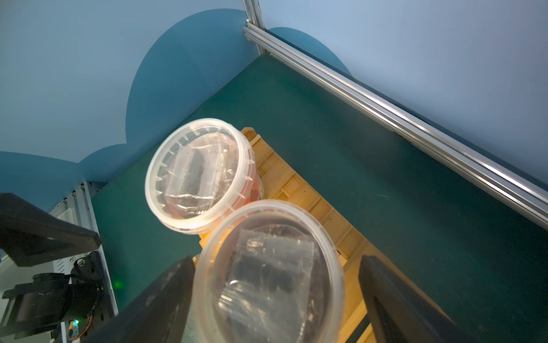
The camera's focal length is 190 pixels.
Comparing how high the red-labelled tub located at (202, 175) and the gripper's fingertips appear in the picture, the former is higher.
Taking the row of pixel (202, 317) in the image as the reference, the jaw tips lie above it.
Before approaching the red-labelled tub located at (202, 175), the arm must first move 1.8 inches to the left and 1.1 inches up.
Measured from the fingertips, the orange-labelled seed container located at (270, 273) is 0.4 inches away.
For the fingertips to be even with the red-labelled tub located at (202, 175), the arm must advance 1.5 inches.
